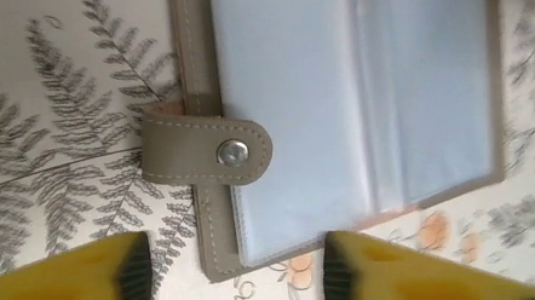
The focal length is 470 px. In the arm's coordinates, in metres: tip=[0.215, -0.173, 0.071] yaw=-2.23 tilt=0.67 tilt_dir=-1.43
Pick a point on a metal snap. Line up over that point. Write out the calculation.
Metal snap: at (234, 153)
Where the gripper would land: (140, 193)
Error right in the image ≈ 0.024 m
Error up in the image ≈ 0.013 m
Image right, in the arm's axes = (cos(yaw), sin(yaw)) = (cos(-2.23), sin(-2.23)) = (-0.612, -0.790)
Image up, in the arm's axes = (-sin(yaw), cos(yaw)) = (0.790, -0.612)
Move = error right × image right + error up × image up = 0.024 × (-0.612, -0.790) + 0.013 × (0.790, -0.612) = (-0.004, -0.027) m
Target = tip + move = (0.215, -0.173) + (-0.004, -0.027) = (0.211, -0.200) m
Distance to move = √((-0.004)² + (-0.027)²) = 0.027 m
Lined up before moving (within 0.02 m)? 0.027 ≥ 0.02, so no
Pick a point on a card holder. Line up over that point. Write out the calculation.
Card holder: at (357, 104)
Where the gripper would land: (140, 193)
Error right in the image ≈ 0.082 m
Error up in the image ≈ 0.026 m
Image right, in the arm's axes = (cos(yaw), sin(yaw)) = (cos(-2.23), sin(-2.23)) = (-0.612, -0.790)
Image up, in the arm's axes = (-sin(yaw), cos(yaw)) = (0.790, -0.612)
Move = error right × image right + error up × image up = 0.082 × (-0.612, -0.790) + 0.026 × (0.790, -0.612) = (-0.030, -0.081) m
Target = tip + move = (0.215, -0.173) + (-0.030, -0.081) = (0.185, -0.254) m
Distance to move = √((-0.030)² + (-0.081)²) = 0.086 m
Lined up before moving (within 0.02 m)? 0.086 ≥ 0.02, so no
